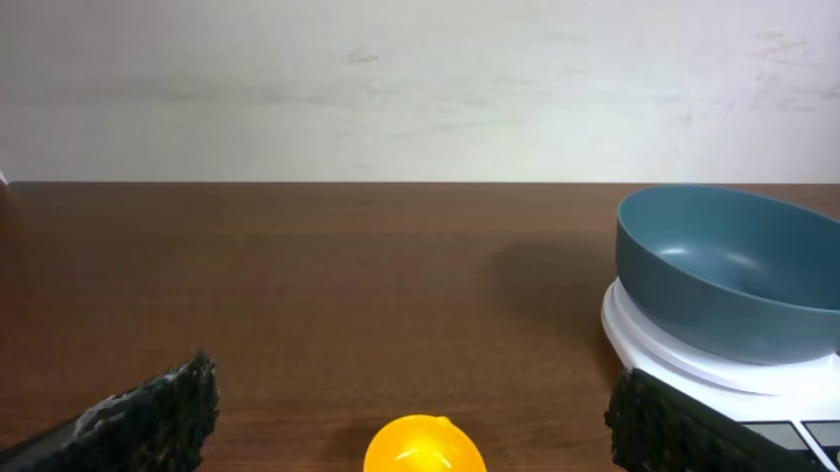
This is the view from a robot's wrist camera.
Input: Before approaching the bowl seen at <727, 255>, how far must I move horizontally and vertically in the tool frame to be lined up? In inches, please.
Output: 10.4 inches to the right; 4.0 inches down
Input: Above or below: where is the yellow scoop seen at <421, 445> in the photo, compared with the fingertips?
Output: below
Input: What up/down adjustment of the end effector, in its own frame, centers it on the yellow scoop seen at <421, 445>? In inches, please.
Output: 5.5 inches down
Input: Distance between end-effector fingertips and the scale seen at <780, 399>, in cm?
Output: 30.1 centimeters
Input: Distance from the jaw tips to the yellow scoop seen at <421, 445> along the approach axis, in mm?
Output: 94 millimeters
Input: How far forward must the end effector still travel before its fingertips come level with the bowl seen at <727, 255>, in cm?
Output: 25.0 centimeters
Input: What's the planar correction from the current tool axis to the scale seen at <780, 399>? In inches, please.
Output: 9.1 inches to the right; 5.6 inches down
